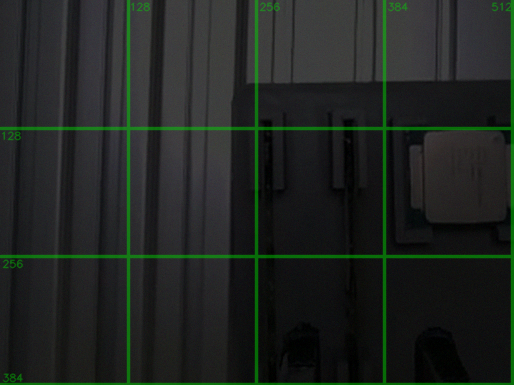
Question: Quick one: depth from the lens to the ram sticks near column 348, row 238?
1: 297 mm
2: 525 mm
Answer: 1

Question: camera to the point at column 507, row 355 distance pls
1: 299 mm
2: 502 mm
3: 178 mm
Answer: 1

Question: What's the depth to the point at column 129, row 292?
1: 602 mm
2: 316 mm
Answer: 2

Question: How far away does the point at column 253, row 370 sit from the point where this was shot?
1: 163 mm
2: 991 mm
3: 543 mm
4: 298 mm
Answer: 4

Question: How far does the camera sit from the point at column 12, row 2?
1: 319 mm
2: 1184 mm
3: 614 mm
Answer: 1

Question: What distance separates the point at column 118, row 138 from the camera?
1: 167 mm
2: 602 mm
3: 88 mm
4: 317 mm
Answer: 4

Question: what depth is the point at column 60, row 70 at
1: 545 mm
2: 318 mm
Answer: 2

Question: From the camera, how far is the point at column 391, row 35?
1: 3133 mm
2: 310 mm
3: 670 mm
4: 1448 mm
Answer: 2

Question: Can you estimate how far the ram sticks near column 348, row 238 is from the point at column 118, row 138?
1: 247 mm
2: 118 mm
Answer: 2

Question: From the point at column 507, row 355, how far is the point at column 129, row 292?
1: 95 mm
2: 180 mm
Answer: 2

